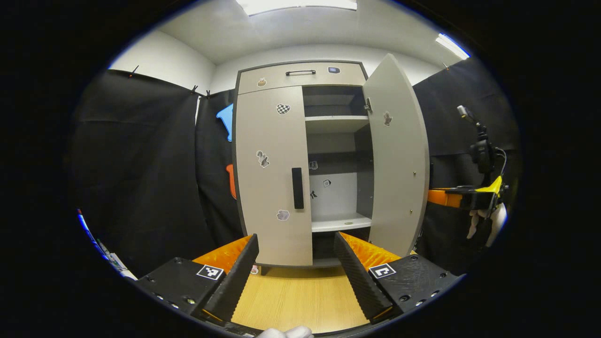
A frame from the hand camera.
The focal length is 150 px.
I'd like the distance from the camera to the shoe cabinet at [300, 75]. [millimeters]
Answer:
It's 470 mm away.
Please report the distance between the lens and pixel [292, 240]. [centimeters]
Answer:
51.3 cm from the camera.
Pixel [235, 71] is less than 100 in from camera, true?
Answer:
Yes
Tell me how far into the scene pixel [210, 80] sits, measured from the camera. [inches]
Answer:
About 45.6 in.
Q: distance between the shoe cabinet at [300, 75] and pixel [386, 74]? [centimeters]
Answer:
Somewhere around 33.1 cm.
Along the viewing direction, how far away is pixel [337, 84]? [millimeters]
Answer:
About 464 mm from the camera.
